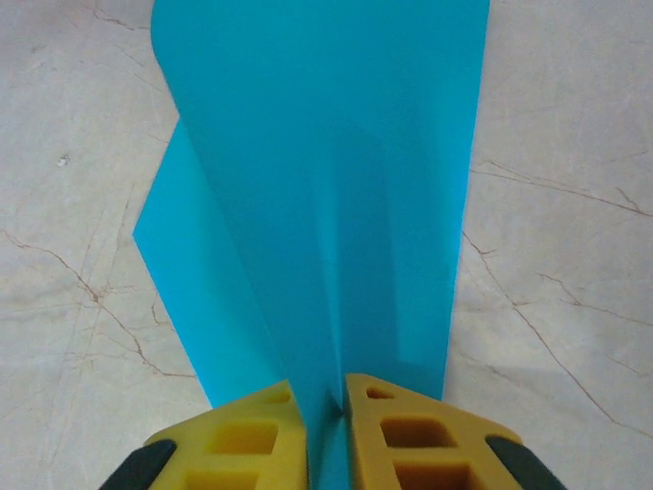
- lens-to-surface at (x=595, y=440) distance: 3.4 in
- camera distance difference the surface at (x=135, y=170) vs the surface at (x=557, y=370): 1.6 in
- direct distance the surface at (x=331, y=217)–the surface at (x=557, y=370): 2.6 in
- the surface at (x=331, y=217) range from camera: 4.2 in
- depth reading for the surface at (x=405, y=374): 3.7 in
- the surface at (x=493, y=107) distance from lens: 4.6 in
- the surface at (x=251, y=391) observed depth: 3.9 in
